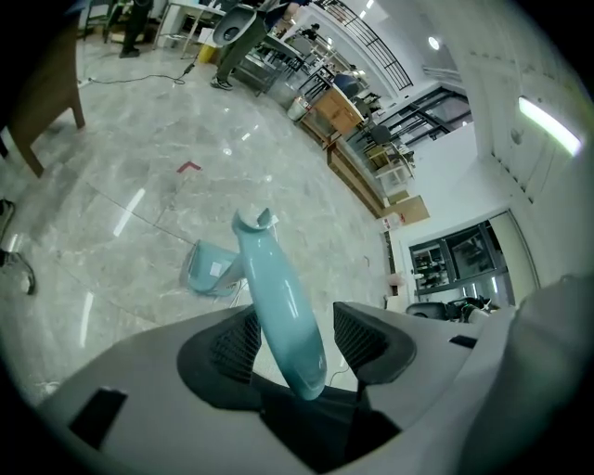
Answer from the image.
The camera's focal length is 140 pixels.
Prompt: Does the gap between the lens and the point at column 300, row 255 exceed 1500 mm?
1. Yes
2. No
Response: 2. No

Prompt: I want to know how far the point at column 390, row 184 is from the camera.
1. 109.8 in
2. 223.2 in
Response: 1. 109.8 in

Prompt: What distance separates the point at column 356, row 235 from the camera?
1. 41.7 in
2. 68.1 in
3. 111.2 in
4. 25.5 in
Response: 2. 68.1 in

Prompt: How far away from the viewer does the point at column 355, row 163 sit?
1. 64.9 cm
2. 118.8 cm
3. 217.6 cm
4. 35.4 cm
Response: 3. 217.6 cm

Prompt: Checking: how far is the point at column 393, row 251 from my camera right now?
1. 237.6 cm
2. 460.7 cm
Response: 1. 237.6 cm

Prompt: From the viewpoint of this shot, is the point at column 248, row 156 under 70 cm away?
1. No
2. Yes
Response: 1. No

